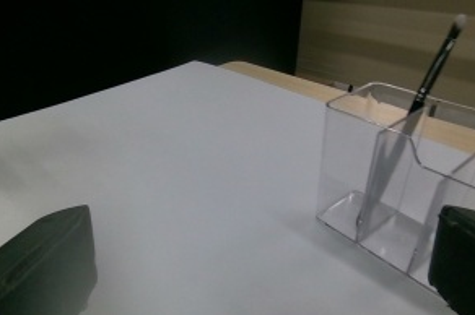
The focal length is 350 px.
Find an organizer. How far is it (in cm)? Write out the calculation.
Position in the image: (453, 155)
Edge pixels: (412, 277), (459, 106)
Span in pixels = √((459 − 412)² + (277 − 106)²) = 177 px
Real span ≈ 11.5 cm
Distance = focal length × real span / span in pixels = 350 × 11.5 / 177 = 22.7 cm
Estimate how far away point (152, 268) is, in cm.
26.2
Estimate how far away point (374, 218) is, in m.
0.24
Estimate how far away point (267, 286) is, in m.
0.24
